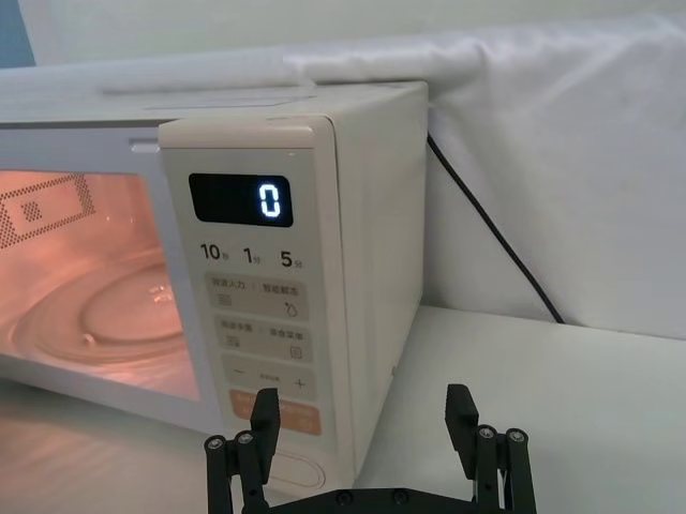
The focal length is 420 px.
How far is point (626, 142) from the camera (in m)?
0.368
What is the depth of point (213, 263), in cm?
21.5
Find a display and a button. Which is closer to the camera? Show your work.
Display: at (225, 198), depth ≈ 19.6 cm
Button: at (253, 374), depth ≈ 24.0 cm
Comparison: 19.6 < 24.0
Answer: display
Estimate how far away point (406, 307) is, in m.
0.411
